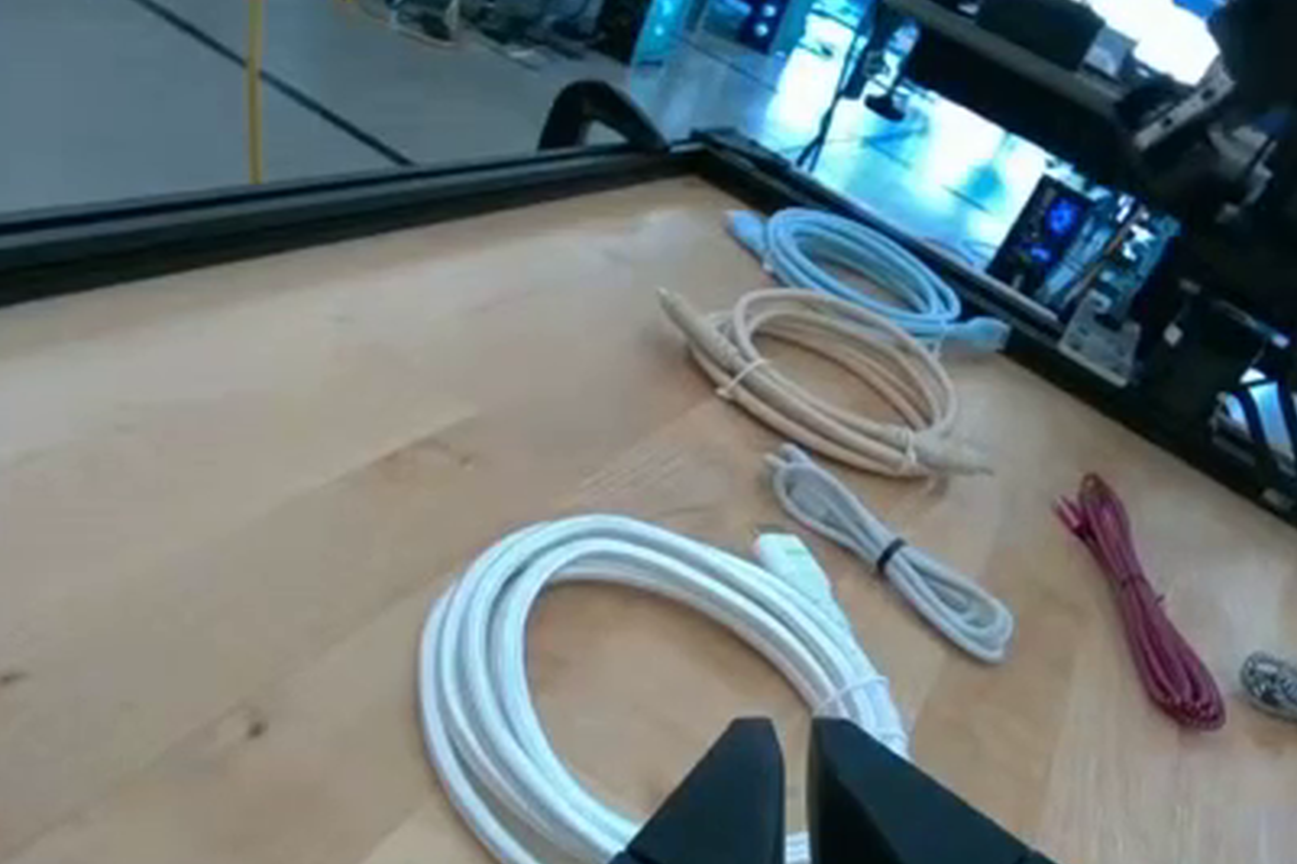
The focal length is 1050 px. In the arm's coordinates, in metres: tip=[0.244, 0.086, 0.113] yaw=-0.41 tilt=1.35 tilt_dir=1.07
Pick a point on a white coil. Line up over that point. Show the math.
White coil: at (622, 671)
Spot straight below the gripper: below the picture
Offset right in the picture ≈ 0.019 m
Offset up in the picture ≈ 0.163 m
Picture right, in the arm's axes = (cos(yaw), sin(yaw)) = (cos(-0.41), sin(-0.41)) = (0.917, -0.399)
Picture up, in the arm's axes = (-sin(yaw), cos(yaw)) = (0.399, 0.917)
Move = offset right · picture right + offset up · picture up = 0.019 · (0.917, -0.399) + 0.163 · (0.399, 0.917) = (0.082, 0.142) m
Goal = tip + move = (0.244, 0.086) + (0.082, 0.142) = (0.326, 0.228) m
Distance to move = √(0.082² + 0.142²) = 0.164 m
Lined up before moving (within 0.02 m)? 0.164 ≥ 0.02, so no
